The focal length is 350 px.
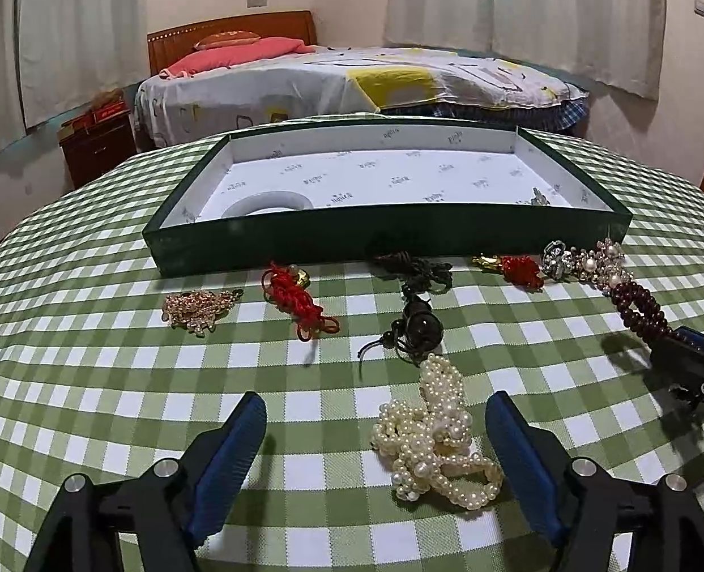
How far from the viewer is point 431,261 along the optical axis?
0.667 feet

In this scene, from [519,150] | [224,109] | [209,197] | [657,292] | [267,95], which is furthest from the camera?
[224,109]

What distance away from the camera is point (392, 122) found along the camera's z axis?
34.6cm

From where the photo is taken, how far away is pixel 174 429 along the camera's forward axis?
12.6 cm

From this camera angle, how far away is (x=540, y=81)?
1.115 metres

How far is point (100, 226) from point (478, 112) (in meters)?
0.872

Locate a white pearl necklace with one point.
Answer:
[436, 435]

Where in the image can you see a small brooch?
(537, 199)

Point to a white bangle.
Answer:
(272,203)

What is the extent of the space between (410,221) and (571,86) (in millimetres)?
1664

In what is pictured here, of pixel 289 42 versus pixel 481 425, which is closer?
pixel 481 425

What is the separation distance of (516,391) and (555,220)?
119 millimetres

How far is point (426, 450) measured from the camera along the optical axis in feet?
0.328

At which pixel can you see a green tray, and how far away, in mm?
(376, 231), 192 mm

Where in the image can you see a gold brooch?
(198, 307)

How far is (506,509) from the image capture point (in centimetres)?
9.4

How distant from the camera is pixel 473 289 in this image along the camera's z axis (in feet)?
0.600

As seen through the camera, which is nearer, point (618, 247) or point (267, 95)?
point (618, 247)

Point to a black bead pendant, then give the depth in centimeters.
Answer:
(422,328), 14.8 centimeters

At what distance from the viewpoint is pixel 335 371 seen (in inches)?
5.81

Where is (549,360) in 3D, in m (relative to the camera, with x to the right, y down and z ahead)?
(0.093, 0.034, 0.143)

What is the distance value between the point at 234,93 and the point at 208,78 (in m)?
0.273

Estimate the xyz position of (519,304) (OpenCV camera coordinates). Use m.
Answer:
(0.090, 0.009, 0.173)
